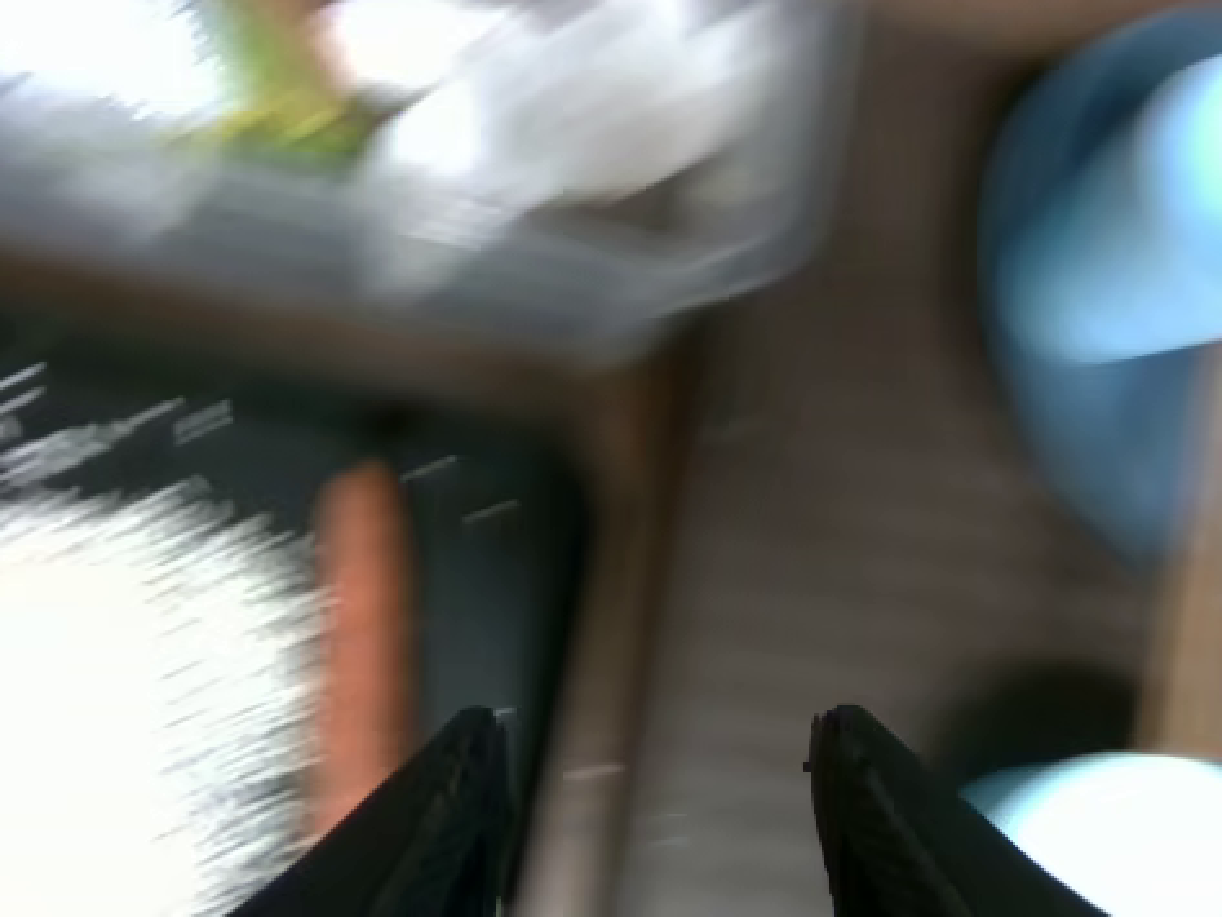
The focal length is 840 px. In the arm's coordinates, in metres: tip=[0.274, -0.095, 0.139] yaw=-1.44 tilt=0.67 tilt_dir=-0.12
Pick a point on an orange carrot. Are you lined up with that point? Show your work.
Orange carrot: pixel (357, 647)
Spot straight below the gripper: (545, 665)
Error right in the picture ~ -0.050 m
Error up in the picture ~ 0.006 m
Picture right, in the arm's axes = (cos(yaw), sin(yaw)) = (cos(-1.44), sin(-1.44)) = (0.130, -0.991)
Picture up, in the arm's axes = (-sin(yaw), cos(yaw)) = (0.991, 0.130)
Move = error right * picture right + error up * picture up = -0.050 * (0.130, -0.991) + 0.006 * (0.991, 0.130) = (-0.001, 0.050) m
Goal = tip + move = (0.274, -0.095) + (-0.001, 0.050) = (0.273, -0.045) m
Distance to move = sqrt((-0.001)**2 + 0.050**2) = 0.050 m
Lined up (within 0.02 m)? 0.050 >= 0.02, so no
